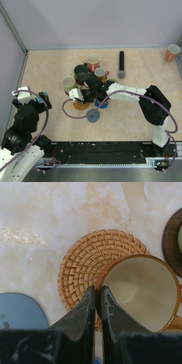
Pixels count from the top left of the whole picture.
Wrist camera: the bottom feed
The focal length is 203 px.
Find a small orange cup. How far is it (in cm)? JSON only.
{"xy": [138, 291], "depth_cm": 18.5}
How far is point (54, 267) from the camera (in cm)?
20.2
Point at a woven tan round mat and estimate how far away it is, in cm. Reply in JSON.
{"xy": [89, 261], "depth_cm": 20.6}
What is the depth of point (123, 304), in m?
0.189
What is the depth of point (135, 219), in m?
0.220
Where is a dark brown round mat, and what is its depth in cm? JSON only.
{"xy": [172, 244], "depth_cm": 22.5}
